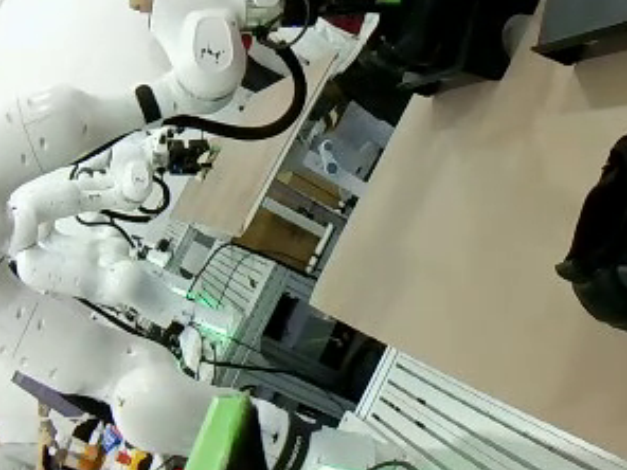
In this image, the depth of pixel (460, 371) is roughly 76.6 cm.
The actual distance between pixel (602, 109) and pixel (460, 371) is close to 31.4 cm.
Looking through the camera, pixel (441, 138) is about 111.0 cm away.
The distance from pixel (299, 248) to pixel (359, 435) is 258.5 cm.
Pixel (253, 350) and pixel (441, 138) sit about 122.3 cm from each other.
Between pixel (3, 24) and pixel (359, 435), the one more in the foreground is pixel (359, 435).
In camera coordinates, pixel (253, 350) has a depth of 218.0 cm.
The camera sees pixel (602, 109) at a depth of 76.0 cm.
